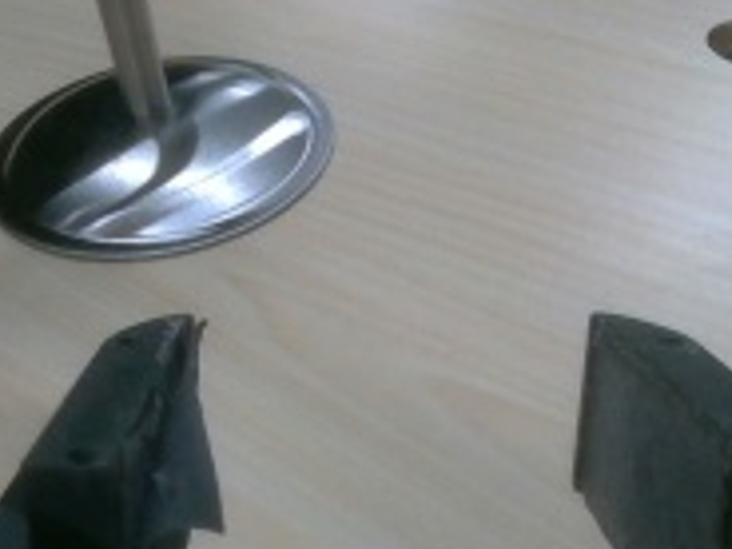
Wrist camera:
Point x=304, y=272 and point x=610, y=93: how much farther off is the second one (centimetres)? 7.9
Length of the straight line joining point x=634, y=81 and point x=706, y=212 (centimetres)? 9.4
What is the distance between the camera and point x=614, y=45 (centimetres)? 41.6
